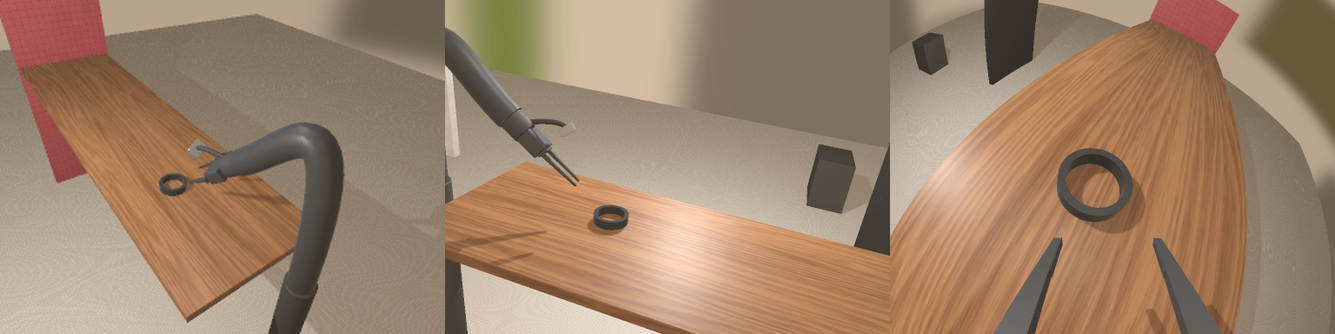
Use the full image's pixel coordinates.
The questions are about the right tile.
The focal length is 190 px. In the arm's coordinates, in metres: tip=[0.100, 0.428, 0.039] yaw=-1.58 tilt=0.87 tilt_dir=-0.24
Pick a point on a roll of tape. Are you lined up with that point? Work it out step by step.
Roll of tape: at (1100, 161)
Where the gripper would land if lowered vertically: (1084, 259)
Error right in the picture ~ 0.015 m
Error up in the picture ~ 0.132 m
Picture right, in the arm's axes = (cos(yaw), sin(yaw)) = (cos(-1.58), sin(-1.58)) = (-0.009, -1.000)
Picture up, in the arm's axes = (-sin(yaw), cos(yaw)) = (1.000, -0.009)
Move = error right * picture right + error up * picture up = 0.015 * (-0.009, -1.000) + 0.132 * (1.000, -0.009) = (0.132, -0.016) m
Target = tip + move = (0.100, 0.428) + (0.132, -0.016) = (0.232, 0.412) m
Length of the move = sqrt(0.132**2 + (-0.016)**2) = 0.133 m
Lined up (within 0.02 m)? 0.133 >= 0.02, so no
